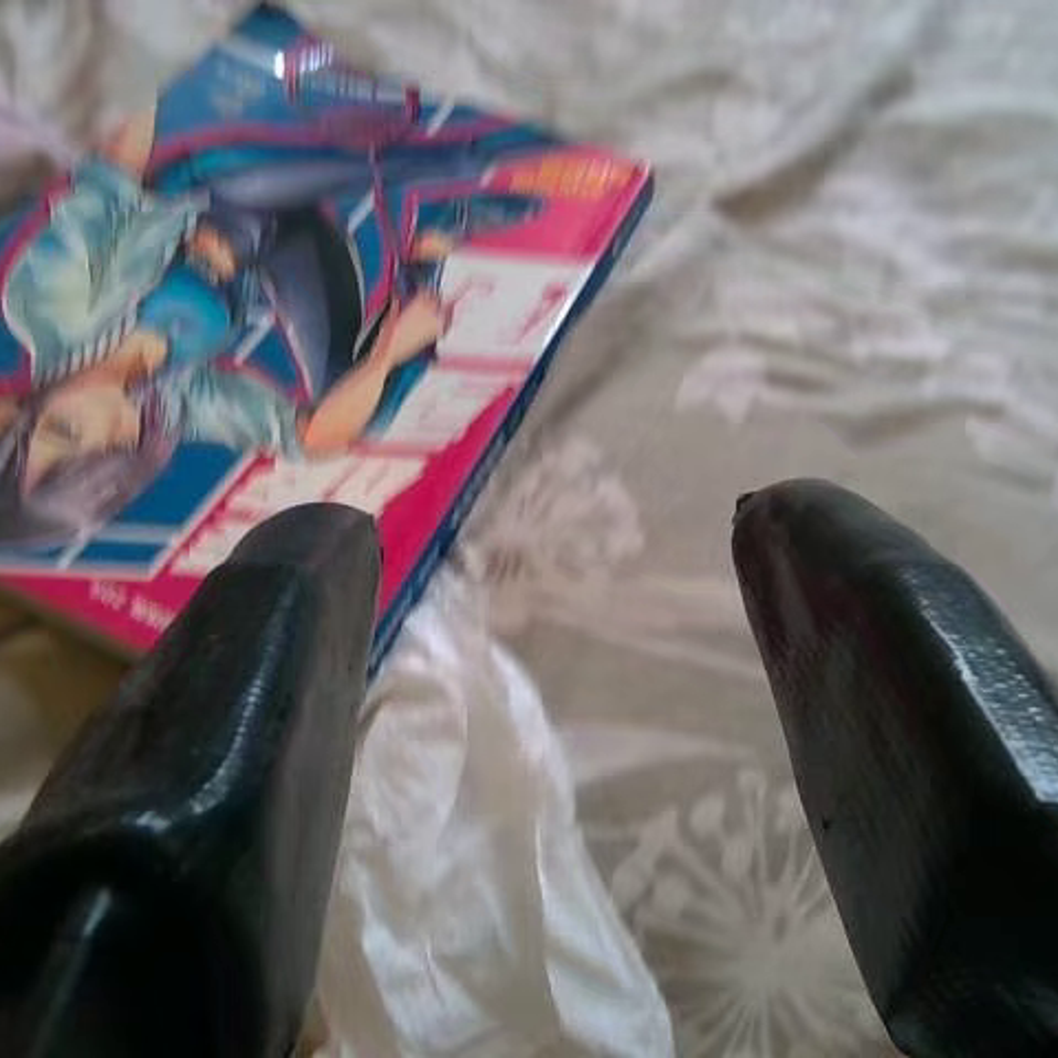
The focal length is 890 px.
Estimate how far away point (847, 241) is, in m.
0.29
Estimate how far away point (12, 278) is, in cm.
23.1
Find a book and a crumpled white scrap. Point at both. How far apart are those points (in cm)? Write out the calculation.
Book: pixel (256, 351), depth ≈ 22.9 cm
Crumpled white scrap: pixel (479, 929), depth ≈ 18.0 cm
Gap in the image plane ≈ 14.0 cm
Depth gap = 22.9 - 18.0 = 4.9 cm
Distance = √(gap in the image plane² + depth gap²) = √(14.0² + 4.9²) = 14.8 cm
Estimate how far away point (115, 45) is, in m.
0.30
